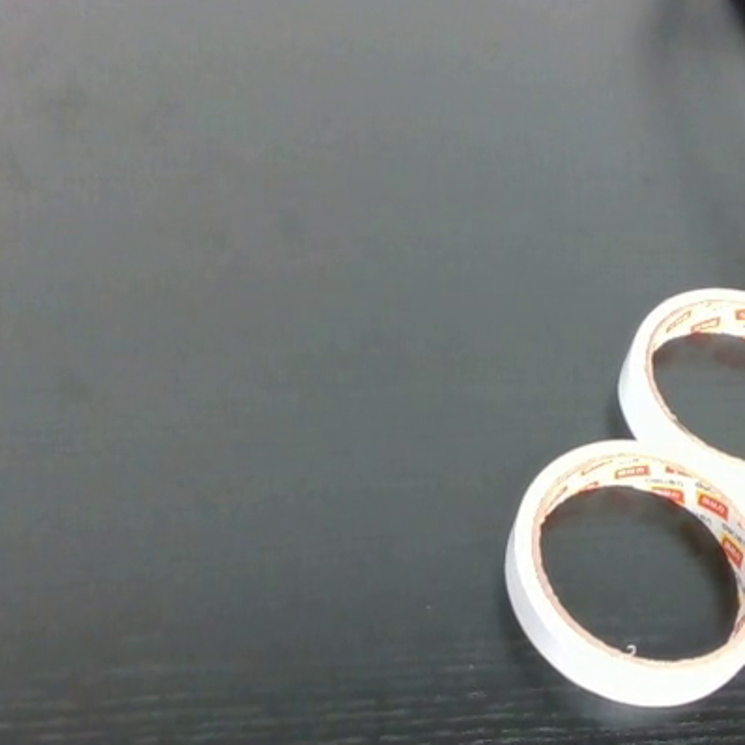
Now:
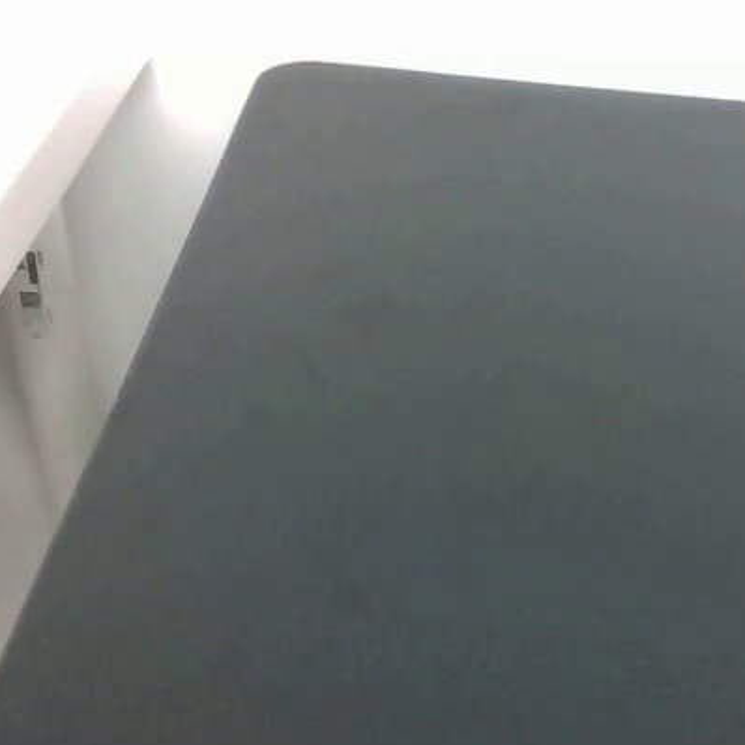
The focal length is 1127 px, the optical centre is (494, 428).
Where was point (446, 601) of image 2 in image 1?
[153, 398]
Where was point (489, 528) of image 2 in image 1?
[187, 329]
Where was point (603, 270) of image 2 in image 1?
[285, 56]
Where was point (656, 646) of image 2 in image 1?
[331, 420]
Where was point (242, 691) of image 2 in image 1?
out of view
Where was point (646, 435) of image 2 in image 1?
[325, 229]
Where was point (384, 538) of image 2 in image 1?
[93, 345]
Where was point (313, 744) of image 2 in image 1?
[48, 529]
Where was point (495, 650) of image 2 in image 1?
[197, 436]
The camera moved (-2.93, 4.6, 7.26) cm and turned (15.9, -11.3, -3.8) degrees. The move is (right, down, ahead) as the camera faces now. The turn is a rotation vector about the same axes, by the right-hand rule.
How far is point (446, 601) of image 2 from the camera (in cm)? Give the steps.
Match in image 1: (153, 398)
Lens distortion: small
With the camera's turn undone = (153, 398) rotated by (-15.9, 11.3, 3.8) degrees = (372, 697)
Parallax in y = 697 − 601 = 96 px
Pixels from centre = 697 − 428 = 269 px
Depth = (focal length × move down − pixels from centre × move ahead) / parallax = (1127 × 4.6 − 269 × 7.26) / 96 = (5184.2 − 1952.94) / 96 = 3231.26 / 96 = 33.7 cm
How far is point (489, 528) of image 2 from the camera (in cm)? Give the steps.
Match in image 1: (187, 329)
Lens distortion: small
With the camera's turn undone = (187, 329) rotated by (-15.9, 11.3, 3.8) degrees = (412, 631)
Parallax in y = 631 − 528 = 103 px
Pixels from centre = 631 − 428 = 203 px
Depth = (focal length × move down − pixels from centre × move ahead) / parallax = (1127 × 4.6 − 203 × 7.26) / 103 = (5184.2 − 1473.78) / 103 = 3710.42 / 103 = 36.0 cm
